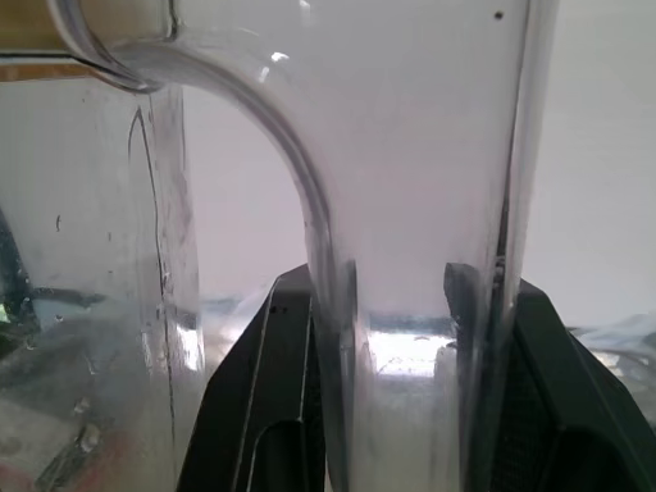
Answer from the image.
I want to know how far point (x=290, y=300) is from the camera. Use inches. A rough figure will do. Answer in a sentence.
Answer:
The depth of point (x=290, y=300) is 3 in.
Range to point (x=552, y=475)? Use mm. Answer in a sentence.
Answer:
In camera coordinates, point (x=552, y=475) has a depth of 61 mm.
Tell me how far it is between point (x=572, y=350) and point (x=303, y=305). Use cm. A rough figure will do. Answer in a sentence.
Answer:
The direct distance between point (x=572, y=350) and point (x=303, y=305) works out to 4 cm.
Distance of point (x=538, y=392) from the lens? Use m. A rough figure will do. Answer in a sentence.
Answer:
Measured from the camera, point (x=538, y=392) is 0.06 m away.
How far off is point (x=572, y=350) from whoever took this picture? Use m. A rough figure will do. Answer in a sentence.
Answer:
Measured from the camera, point (x=572, y=350) is 0.07 m away.
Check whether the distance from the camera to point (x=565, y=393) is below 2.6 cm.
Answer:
no
